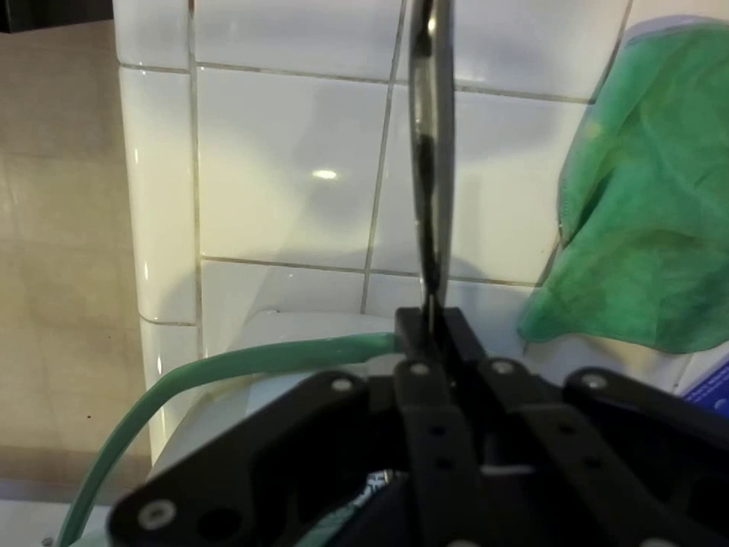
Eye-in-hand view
What's the depth to pixel (262,305)? No need to be exact. Answer in a sentence.
The distance between the lens and pixel (262,305) is 14 inches.
Straight-line distance, pixel (55,304) to pixel (252,470)? No need to be exact. Tell me briefly.
Straight-line distance, pixel (55,304) to pixel (252,470): 61 inches.
Which lies at the greater depth: pixel (55,304) or pixel (143,142)? Answer in a sentence.
Of the pair pixel (55,304) and pixel (143,142), the one farther out is pixel (55,304).
Estimate depth: pixel (252,470). No need to be exact. Answer in a sentence.
The estimated depth of pixel (252,470) from the camera is 4 inches.
I want to know how far pixel (692,418) is from the camera. No need to be exact. Answer in a sentence.
By my estimate, pixel (692,418) is 4 inches from the camera.
Distance, pixel (143,142) to pixel (645,76)? No need to be exact. Answer in a sentence.
The direct distance between pixel (143,142) and pixel (645,76) works out to 10 inches.
